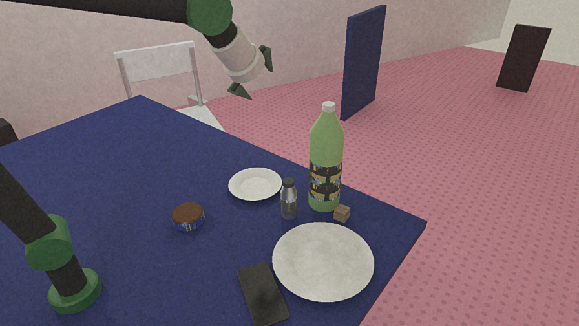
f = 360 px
What's the 3D distance the can seen at 187,217 to the plate seen at 323,262?
(1) 0.37 m
(2) 0.59 m
Answer:
1
please estimate depth for the spot at 121,167
(1) 1.21 m
(2) 2.60 m
Answer:
1
As seen in the photo, which lies farther from the camera: the can seen at 187,217 or the spot at 258,185?
(1) the can seen at 187,217
(2) the spot at 258,185
Answer:
2
camera to the block seen at 342,213 distance pls
(1) 0.96 m
(2) 0.64 m
Answer:
1
Estimate depth: the plate seen at 323,262.
(1) 1.22 m
(2) 0.87 m
Answer:
2
Tell me the distance between the camera and the spot at 448,245.
(1) 13.82 m
(2) 1.89 m
(3) 3.66 m
(4) 7.11 m
Answer:
2
